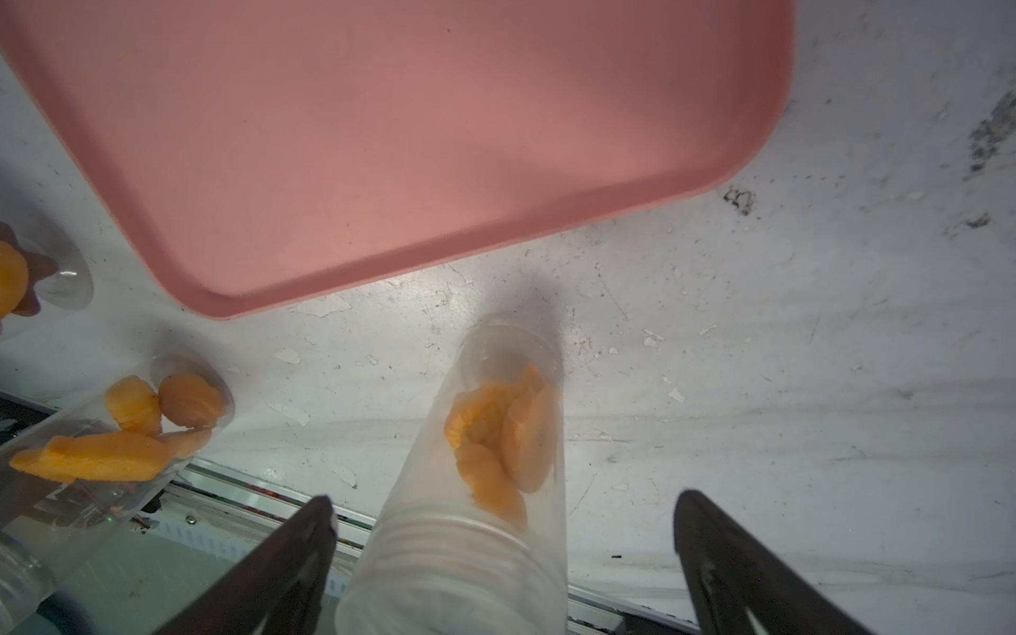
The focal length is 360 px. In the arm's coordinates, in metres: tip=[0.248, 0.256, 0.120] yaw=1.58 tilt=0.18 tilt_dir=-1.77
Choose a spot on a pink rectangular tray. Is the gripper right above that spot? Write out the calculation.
Pink rectangular tray: at (305, 148)
Where the gripper would land: (539, 325)
Offset right in the picture ≈ -0.111 m
Offset up in the picture ≈ 0.080 m
Picture right, in the arm's axes = (cos(yaw), sin(yaw)) = (cos(1.58), sin(1.58)) = (-0.009, 1.000)
Picture up, in the arm's axes = (-sin(yaw), cos(yaw)) = (-1.000, -0.009)
Move = offset right × picture right + offset up × picture up = -0.111 × (-0.009, 1.000) + 0.080 × (-1.000, -0.009) = (-0.079, -0.112) m
Goal = tip + move = (0.248, 0.256) + (-0.079, -0.112) = (0.169, 0.144) m
Length of the move = √((-0.079)² + (-0.112)²) = 0.137 m
Lined up (within 0.02 m)? 0.137 ≥ 0.02, so no
